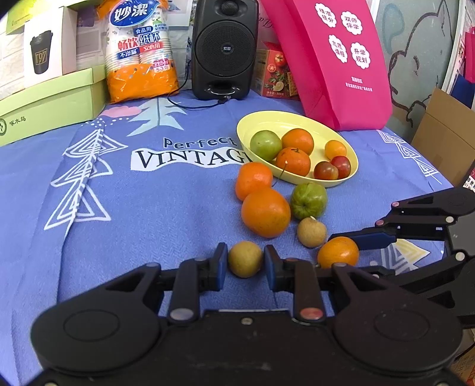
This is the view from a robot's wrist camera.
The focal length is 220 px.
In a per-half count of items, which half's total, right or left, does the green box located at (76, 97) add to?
Left.
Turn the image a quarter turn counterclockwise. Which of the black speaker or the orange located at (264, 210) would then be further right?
The orange.
